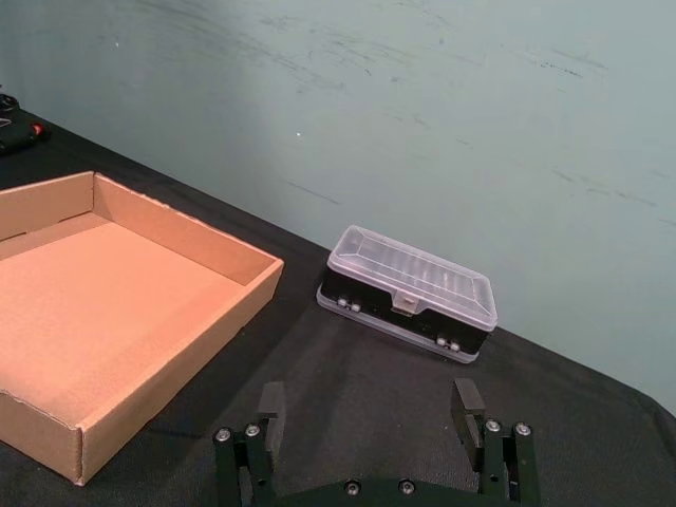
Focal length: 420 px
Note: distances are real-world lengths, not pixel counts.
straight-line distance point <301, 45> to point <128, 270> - 498 mm
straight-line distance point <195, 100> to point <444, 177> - 476 mm
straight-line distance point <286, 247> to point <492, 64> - 405 mm
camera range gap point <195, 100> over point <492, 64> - 182 mm
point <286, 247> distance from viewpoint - 453 mm
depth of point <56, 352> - 250 mm
